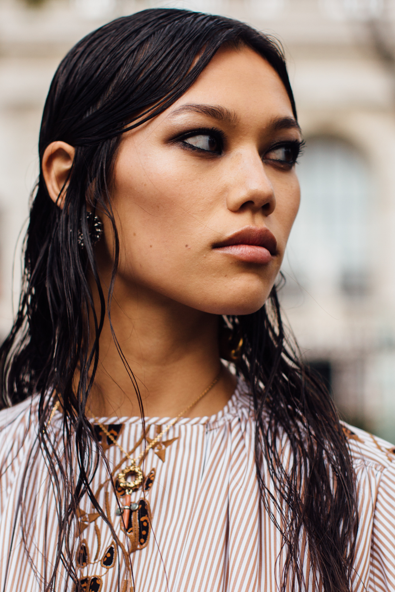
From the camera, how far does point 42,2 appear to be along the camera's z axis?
8143 millimetres

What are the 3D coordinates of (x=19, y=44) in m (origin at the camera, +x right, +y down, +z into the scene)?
(-4.40, -6.23, 21.23)

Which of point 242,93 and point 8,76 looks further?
point 8,76

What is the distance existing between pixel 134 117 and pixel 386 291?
21.8 meters

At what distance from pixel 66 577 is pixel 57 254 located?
0.50 metres

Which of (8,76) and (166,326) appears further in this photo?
(8,76)

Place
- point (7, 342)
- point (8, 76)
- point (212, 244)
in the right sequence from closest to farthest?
point (212, 244) → point (7, 342) → point (8, 76)

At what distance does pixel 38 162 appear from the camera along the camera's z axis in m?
1.41

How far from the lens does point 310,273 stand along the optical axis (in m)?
22.2

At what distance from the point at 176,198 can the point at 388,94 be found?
73.8 ft

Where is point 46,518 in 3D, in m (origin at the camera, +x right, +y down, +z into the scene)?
(-0.23, 0.34, 1.30)

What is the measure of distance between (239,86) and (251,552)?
680 millimetres

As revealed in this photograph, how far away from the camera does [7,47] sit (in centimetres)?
2117

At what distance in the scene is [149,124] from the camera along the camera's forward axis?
1242 mm

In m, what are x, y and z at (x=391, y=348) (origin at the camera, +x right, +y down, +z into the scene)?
(2.99, 0.82, 13.15)

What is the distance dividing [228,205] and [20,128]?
2119 centimetres

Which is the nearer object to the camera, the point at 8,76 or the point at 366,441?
the point at 366,441

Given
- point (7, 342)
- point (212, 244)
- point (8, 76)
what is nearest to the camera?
point (212, 244)

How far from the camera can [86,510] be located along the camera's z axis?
129cm

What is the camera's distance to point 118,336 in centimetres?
138

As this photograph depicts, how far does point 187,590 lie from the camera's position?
1.20 meters

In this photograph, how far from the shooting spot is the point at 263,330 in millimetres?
1472

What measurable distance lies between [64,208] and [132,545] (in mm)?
527
